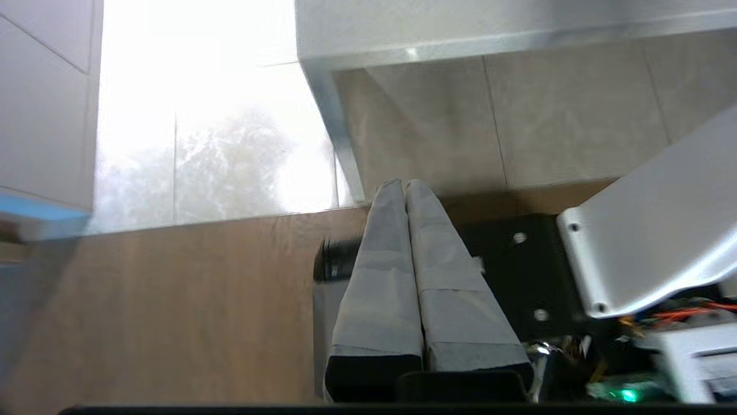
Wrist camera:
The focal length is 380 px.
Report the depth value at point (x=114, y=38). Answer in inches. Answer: About 61.5 inches.
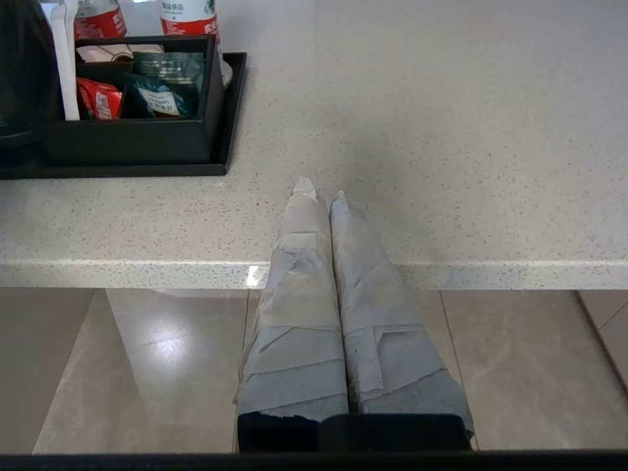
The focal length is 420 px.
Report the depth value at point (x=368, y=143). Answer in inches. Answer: About 17.3 inches.
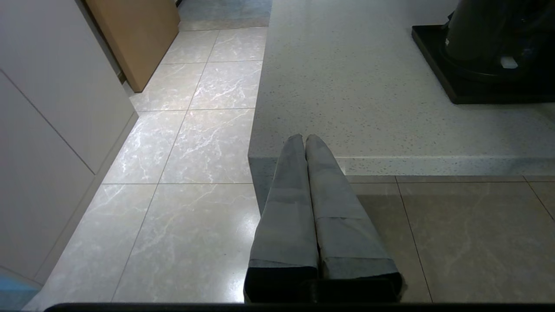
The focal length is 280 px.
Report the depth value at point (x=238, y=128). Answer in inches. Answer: About 70.3 inches.
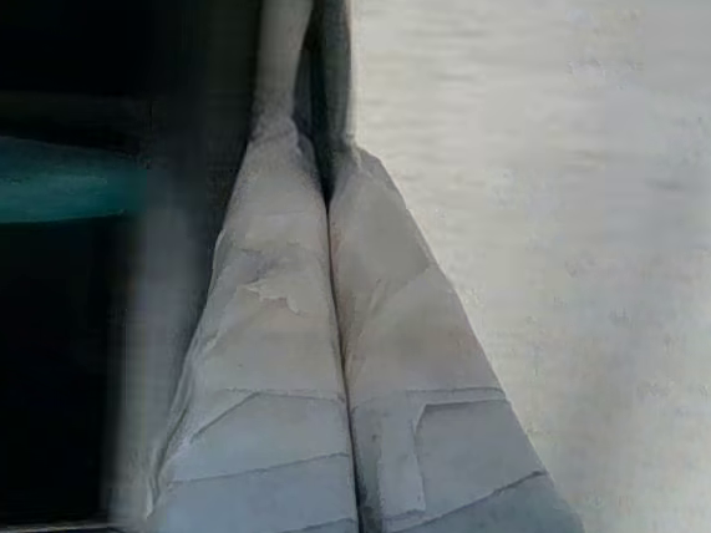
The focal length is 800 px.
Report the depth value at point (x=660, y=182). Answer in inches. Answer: About 8.1 inches.
